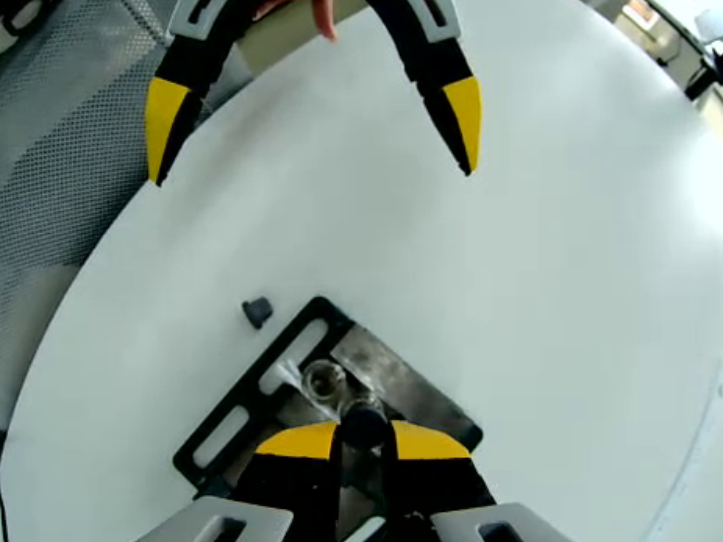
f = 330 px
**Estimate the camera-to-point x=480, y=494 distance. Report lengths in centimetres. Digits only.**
6.2

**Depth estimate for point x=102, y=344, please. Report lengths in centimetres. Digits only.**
18.3

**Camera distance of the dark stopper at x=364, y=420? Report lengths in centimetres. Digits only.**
11.8

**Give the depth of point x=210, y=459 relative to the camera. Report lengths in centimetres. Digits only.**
17.2

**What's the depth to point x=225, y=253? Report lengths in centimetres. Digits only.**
20.4

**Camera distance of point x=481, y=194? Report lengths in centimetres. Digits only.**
22.7

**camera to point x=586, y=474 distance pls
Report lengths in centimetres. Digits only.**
18.1

